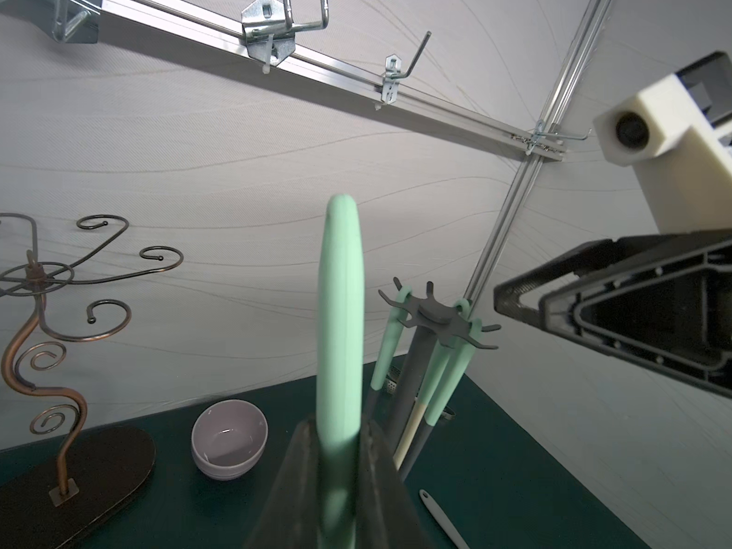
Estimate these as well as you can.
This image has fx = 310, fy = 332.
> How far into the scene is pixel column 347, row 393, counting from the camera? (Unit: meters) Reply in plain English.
The estimated depth of pixel column 347, row 393 from the camera is 0.079m.
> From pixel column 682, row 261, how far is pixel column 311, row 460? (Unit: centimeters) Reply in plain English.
In the real scene, pixel column 682, row 261 and pixel column 311, row 460 are separated by 16.9cm, point to point.
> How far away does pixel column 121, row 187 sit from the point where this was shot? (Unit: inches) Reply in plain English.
From the lens, pixel column 121, row 187 is about 14.0in away.
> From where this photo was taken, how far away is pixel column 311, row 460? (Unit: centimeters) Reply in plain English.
From the lens, pixel column 311, row 460 is about 7.6cm away.
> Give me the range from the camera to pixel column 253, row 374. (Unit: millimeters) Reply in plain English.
Pixel column 253, row 374 has a depth from the camera of 632mm.
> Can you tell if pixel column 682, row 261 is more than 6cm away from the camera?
yes
